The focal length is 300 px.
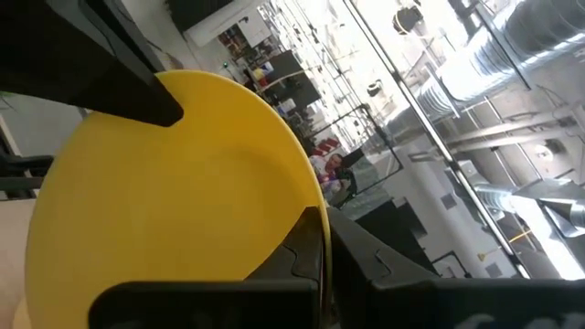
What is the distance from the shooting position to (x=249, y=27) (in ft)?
15.186

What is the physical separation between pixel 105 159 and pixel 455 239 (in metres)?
5.229

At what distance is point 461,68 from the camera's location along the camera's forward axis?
3.030m

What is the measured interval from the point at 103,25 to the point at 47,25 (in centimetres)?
1.5

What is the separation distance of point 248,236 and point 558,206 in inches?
152.70

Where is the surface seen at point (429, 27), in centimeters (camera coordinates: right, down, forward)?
(152.1, -155.3, 329.5)

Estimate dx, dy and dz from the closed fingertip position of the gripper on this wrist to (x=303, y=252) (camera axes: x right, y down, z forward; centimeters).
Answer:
(-0.8, 0.2, -3.8)

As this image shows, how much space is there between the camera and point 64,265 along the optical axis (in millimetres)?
127

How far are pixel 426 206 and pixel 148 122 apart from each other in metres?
5.177

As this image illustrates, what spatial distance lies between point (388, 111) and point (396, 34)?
1.070 m

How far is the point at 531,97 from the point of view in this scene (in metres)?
2.883

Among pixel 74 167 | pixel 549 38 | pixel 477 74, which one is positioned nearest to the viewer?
pixel 74 167

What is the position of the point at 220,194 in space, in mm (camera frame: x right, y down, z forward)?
(-34, 13, 140)

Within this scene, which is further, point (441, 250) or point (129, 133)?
point (441, 250)

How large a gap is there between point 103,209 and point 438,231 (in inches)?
203.23

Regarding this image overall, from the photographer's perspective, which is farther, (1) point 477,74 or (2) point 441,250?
(2) point 441,250

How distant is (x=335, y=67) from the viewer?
4264 millimetres

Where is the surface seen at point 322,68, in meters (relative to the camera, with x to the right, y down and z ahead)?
(0.415, -1.408, 4.282)

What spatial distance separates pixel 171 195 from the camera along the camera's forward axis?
0.141 meters

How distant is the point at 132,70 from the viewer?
0.322 feet

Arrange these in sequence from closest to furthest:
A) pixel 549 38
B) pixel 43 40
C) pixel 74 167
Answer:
pixel 43 40 → pixel 74 167 → pixel 549 38

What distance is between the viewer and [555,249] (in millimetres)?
3225

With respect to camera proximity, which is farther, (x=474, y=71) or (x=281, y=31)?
(x=281, y=31)

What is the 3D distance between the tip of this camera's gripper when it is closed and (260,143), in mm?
42

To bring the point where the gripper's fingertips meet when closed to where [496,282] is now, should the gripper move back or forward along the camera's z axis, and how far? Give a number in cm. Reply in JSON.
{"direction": "back", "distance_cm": 7.3}

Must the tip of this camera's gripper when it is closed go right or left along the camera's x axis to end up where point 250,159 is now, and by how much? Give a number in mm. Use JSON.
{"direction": "left", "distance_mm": 30}

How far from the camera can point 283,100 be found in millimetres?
3393
